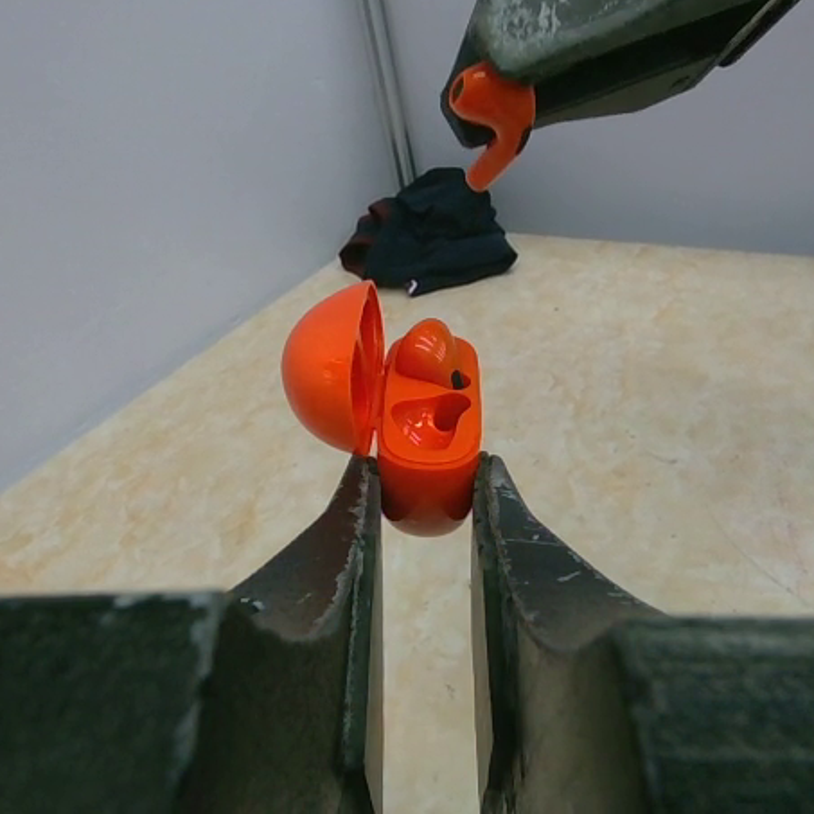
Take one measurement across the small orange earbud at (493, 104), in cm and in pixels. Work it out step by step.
Physical span: about 2.1 cm
Opposite edges: (484, 64), (507, 166)
Span in pixels = sqrt((507 - 484)^2 + (166 - 64)^2) = 105 px
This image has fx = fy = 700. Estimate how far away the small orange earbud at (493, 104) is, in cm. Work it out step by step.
Distance = focal length * physical span / span in pixels = 700 * 2.1 / 105 = 14.0 cm
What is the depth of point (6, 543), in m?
0.57
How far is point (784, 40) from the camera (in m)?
0.67
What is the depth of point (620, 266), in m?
0.78
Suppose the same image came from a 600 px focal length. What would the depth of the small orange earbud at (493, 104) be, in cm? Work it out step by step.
Distance = focal length * physical span / span in pixels = 600 * 2.1 / 105 = 12.0 cm
